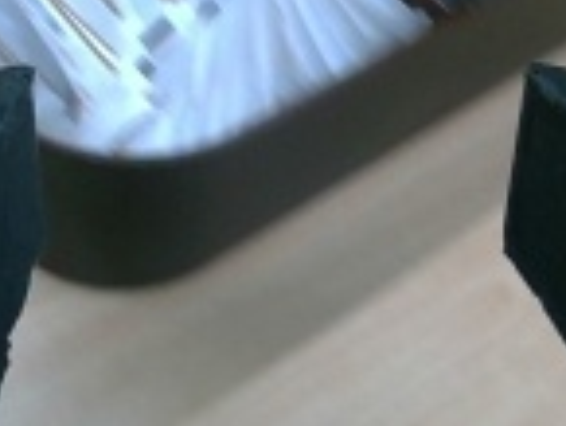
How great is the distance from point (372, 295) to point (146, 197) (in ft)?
0.270

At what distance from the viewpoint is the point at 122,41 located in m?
0.232

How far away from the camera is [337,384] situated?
0.751 feet

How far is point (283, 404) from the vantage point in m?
0.223

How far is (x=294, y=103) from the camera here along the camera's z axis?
196mm

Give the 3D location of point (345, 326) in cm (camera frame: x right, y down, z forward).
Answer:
(1.7, 3.1, 23.8)

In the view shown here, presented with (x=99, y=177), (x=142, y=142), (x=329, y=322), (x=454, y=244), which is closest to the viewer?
(x=99, y=177)

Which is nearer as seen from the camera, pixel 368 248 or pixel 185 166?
pixel 185 166

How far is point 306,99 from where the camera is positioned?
198mm

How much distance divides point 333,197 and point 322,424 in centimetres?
7.0

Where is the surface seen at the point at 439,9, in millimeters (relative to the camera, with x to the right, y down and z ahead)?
(43, -57, 236)

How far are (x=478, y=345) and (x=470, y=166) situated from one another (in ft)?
0.204

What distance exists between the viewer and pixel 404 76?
0.229 meters

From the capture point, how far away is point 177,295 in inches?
9.21

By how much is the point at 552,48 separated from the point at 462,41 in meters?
0.081

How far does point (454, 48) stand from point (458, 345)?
0.082 m

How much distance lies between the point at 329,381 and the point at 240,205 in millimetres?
52

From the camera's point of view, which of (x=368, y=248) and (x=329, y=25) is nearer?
(x=329, y=25)

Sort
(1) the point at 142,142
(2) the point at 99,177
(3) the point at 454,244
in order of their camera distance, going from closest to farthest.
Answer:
(2) the point at 99,177 < (1) the point at 142,142 < (3) the point at 454,244

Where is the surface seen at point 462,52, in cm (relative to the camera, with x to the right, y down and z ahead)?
(5.1, -4.7, 24.7)

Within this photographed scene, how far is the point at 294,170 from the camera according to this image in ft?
0.748

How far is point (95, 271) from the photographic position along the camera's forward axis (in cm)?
22.1
